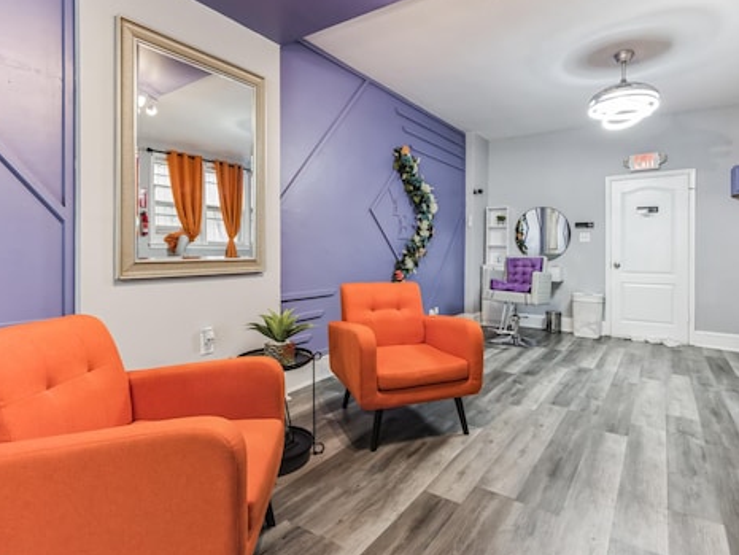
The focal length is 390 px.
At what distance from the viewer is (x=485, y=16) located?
8.06 ft

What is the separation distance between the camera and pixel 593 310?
4684mm

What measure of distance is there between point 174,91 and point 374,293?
1.69 m

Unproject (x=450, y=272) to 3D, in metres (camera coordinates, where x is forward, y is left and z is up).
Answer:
(5.02, -1.07, 0.08)

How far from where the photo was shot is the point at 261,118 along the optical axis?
101 inches

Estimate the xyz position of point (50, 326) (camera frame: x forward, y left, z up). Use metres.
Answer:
(1.29, 0.99, -0.15)

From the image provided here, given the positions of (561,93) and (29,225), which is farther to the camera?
(561,93)

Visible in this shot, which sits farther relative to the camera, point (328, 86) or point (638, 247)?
point (638, 247)

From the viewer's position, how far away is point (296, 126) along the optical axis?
2.91 meters

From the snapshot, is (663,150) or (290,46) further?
(663,150)

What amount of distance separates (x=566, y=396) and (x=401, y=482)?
163cm

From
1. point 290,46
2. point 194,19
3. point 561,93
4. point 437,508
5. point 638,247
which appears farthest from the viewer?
point 638,247

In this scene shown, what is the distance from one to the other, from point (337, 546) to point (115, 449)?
3.05ft

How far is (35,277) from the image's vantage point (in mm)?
1782

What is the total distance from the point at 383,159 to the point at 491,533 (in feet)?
10.2

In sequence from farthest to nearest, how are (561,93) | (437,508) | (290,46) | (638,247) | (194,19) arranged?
1. (638,247)
2. (561,93)
3. (290,46)
4. (194,19)
5. (437,508)

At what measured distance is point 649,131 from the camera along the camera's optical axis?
170 inches

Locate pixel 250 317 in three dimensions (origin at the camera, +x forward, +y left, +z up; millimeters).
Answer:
(2631, 774, -249)

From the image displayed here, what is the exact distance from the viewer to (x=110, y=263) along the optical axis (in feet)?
6.46

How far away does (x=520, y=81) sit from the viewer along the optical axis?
11.4 feet

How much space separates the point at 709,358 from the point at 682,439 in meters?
2.24

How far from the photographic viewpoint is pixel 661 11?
2.34 m

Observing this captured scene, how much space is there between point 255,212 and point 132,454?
1.87 m
